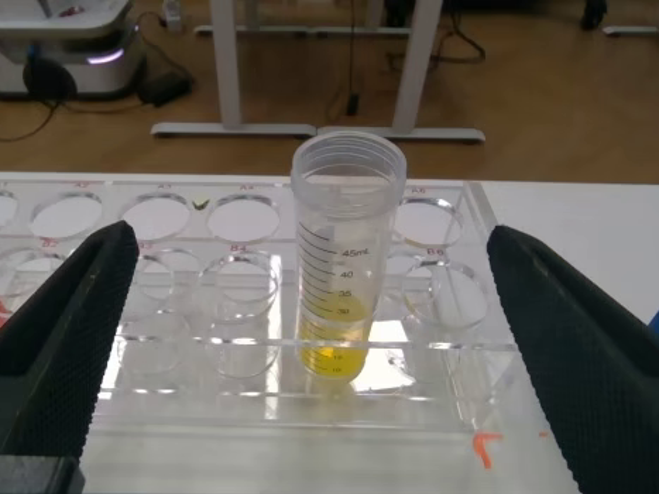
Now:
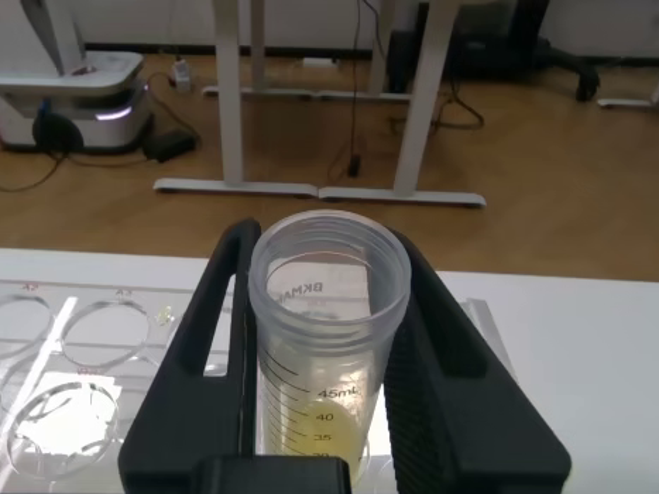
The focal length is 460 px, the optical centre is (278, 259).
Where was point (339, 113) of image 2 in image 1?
[336, 50]
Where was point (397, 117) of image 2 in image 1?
[395, 53]
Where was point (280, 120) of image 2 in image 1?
[275, 59]
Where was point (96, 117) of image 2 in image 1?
[88, 61]
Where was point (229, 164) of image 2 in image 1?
[226, 106]
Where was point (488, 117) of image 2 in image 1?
[490, 50]
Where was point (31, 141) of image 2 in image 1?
[23, 89]
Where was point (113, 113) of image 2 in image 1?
[105, 56]
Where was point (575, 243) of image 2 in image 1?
[573, 176]
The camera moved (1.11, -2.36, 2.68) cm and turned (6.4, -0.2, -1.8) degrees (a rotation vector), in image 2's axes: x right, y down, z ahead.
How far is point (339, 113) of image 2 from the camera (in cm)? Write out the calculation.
Match in image 1: (336, 50)
Lens distortion: small
With the camera's turn undone = (336, 50) rotated by (-6.4, 0.2, 1.8) degrees = (341, 111)
Parallax in x = 341 - 339 = 2 px, too small to triangulate
Estimated depth ≈ 222.8 cm
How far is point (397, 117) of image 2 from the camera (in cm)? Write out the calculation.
Match in image 1: (395, 53)
Lens distortion: small
With the camera's turn undone = (395, 53) rotated by (-6.4, 0.2, 1.8) degrees = (397, 115)
Parallax in y = 115 - 117 = -2 px, too small to triangulate
Estimated depth ≈ 220.8 cm
